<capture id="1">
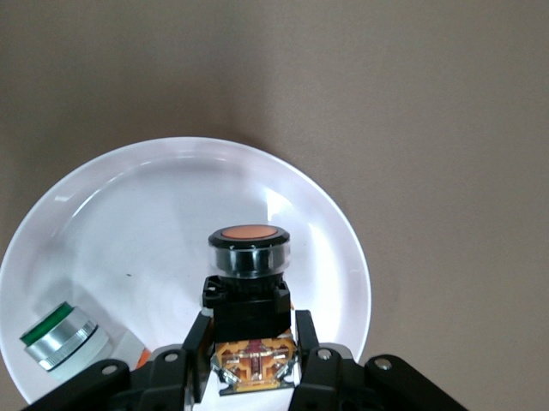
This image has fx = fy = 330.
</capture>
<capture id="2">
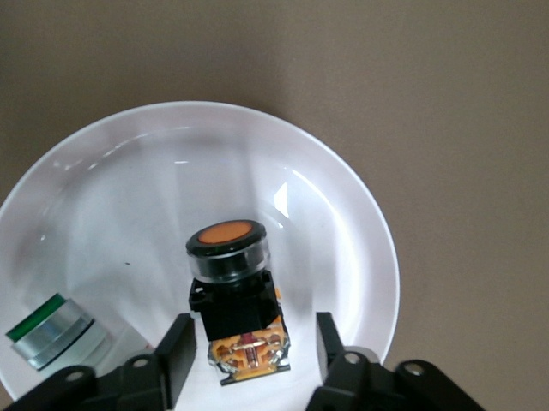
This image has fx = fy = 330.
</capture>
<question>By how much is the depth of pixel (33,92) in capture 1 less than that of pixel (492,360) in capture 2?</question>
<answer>42 mm</answer>
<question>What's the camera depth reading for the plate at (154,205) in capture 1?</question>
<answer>165 mm</answer>
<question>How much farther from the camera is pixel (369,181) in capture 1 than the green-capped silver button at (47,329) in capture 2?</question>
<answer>54 mm</answer>
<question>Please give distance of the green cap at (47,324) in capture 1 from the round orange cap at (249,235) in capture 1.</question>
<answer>101 mm</answer>
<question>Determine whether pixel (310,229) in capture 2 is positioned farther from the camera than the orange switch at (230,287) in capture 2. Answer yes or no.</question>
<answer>Yes</answer>
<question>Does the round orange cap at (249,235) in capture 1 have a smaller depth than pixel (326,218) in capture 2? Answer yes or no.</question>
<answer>Yes</answer>
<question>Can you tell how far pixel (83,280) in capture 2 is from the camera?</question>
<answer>152 mm</answer>
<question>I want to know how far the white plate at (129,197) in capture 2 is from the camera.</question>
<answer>148 mm</answer>
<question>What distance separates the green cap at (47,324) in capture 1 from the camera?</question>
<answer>148 mm</answer>
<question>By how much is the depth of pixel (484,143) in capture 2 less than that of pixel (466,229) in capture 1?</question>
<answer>31 mm</answer>
